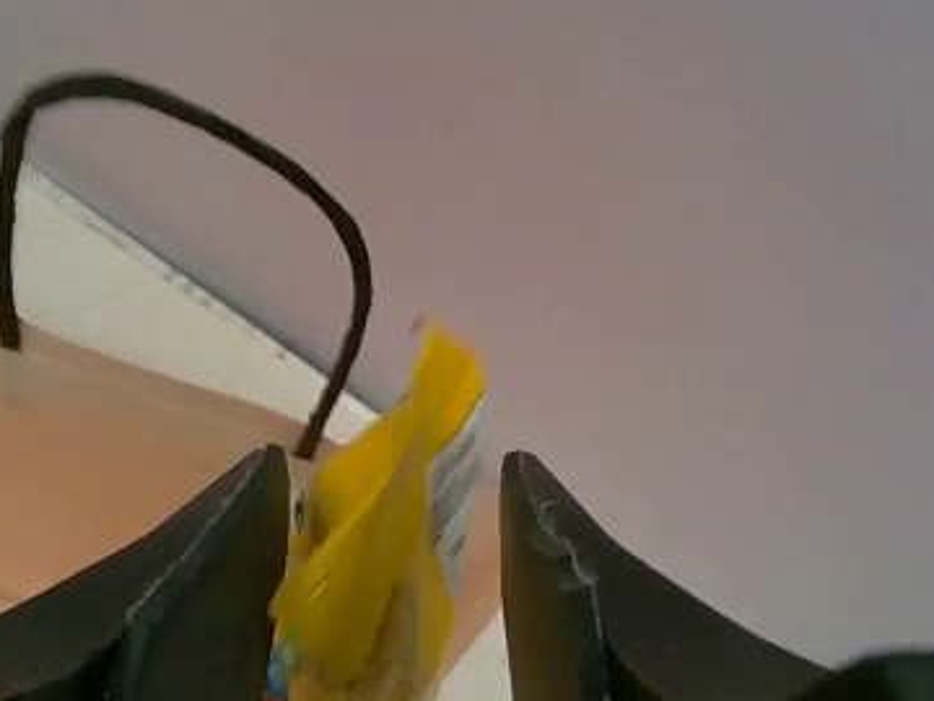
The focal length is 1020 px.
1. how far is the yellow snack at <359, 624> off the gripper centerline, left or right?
0.4 centimeters left
